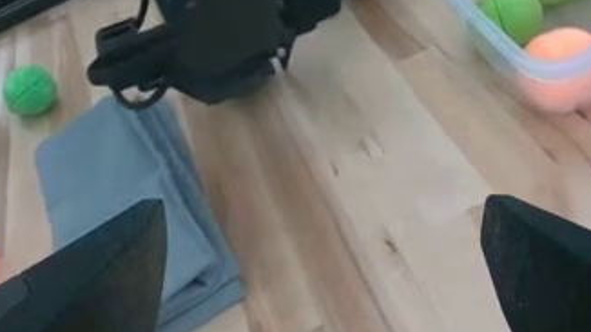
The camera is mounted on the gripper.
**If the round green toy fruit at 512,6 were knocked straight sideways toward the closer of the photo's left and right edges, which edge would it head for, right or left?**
right

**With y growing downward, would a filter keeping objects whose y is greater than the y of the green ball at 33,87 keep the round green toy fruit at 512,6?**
no

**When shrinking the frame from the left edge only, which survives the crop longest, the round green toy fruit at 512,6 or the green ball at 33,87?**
the round green toy fruit

